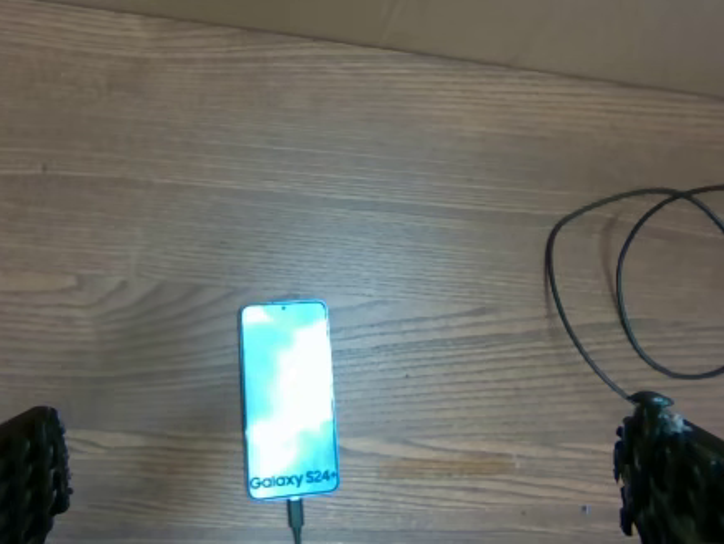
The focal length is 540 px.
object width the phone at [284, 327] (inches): 3
